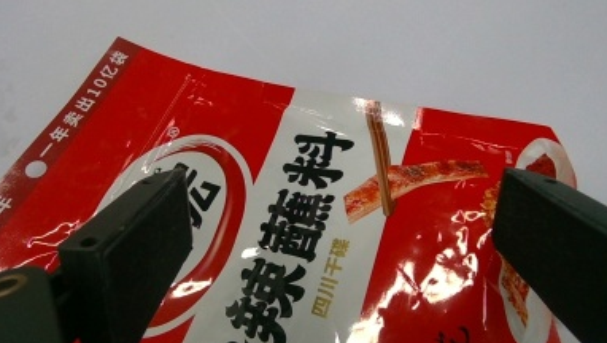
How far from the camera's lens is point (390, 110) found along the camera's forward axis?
148 millimetres

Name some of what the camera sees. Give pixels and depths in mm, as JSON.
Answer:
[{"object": "red sauce packet", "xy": [301, 235], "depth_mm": 128}]

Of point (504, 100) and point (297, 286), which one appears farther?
point (504, 100)

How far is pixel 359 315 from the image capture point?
108 millimetres

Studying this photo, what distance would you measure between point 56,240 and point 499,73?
0.683 ft

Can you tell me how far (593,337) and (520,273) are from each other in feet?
0.061

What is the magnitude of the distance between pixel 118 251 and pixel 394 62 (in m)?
0.152

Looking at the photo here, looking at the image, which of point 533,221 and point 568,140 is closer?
point 533,221

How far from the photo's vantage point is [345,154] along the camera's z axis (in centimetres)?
13.8

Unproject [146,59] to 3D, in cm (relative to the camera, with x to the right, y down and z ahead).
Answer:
(-8.2, -5.9, 17.7)

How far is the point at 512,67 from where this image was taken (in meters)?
0.161

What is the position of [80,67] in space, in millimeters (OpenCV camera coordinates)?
(-133, -62, 202)

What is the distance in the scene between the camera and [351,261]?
11.6 cm

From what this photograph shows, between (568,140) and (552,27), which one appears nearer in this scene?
(568,140)

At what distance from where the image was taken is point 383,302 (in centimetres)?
10.7

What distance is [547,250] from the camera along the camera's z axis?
0.243ft

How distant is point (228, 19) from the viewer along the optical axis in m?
0.203

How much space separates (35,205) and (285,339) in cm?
11.8
